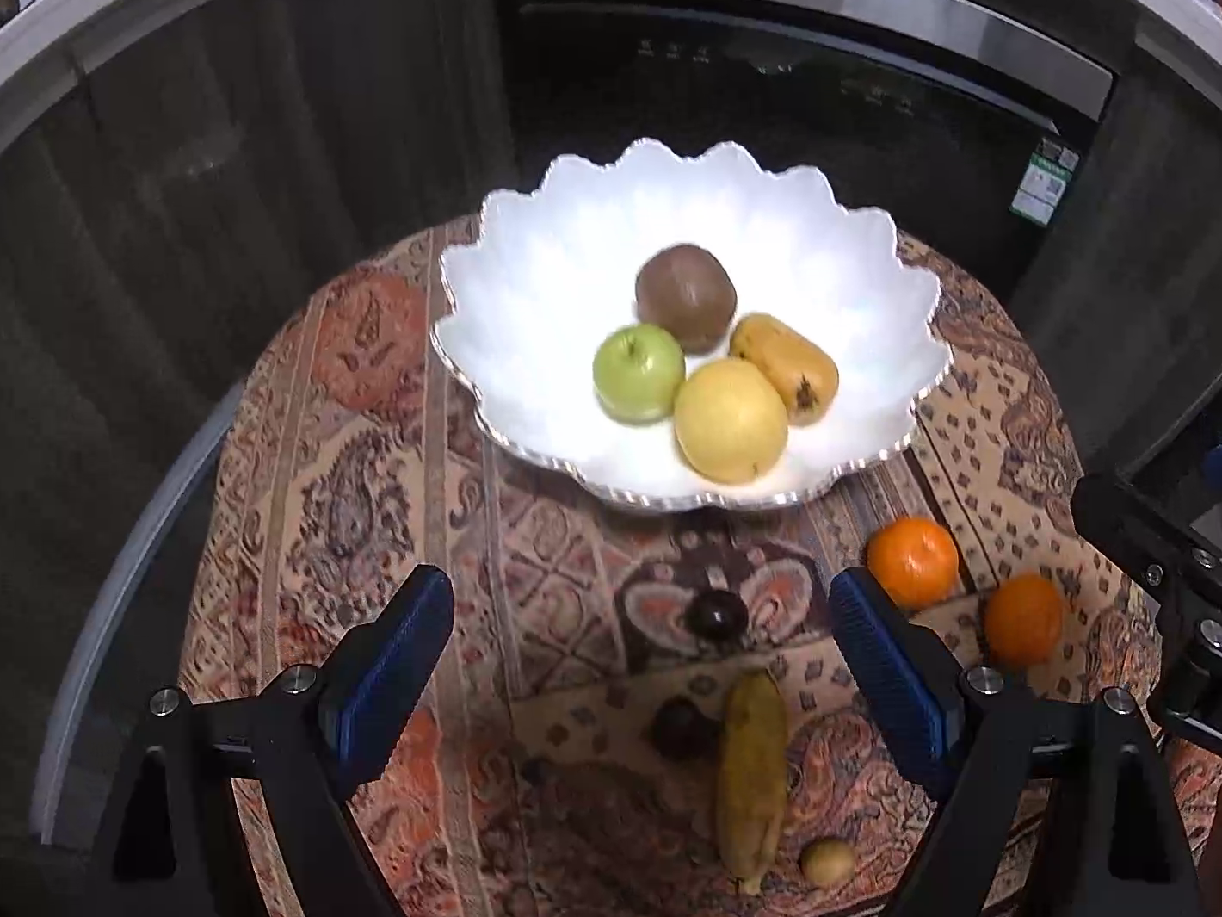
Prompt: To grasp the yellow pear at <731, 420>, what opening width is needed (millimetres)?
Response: Approximately 54 millimetres.

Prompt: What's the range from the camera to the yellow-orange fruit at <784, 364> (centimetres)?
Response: Estimated at 26.7 centimetres.

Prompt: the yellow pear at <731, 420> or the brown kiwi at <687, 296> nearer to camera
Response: The yellow pear.

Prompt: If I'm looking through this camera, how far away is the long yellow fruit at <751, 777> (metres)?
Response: Roughly 0.174 metres from the viewpoint.

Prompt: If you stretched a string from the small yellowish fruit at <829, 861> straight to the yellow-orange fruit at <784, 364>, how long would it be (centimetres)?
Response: I get 24.0 centimetres.

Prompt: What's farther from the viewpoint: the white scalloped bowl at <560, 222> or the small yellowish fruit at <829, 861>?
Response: The white scalloped bowl is deeper.

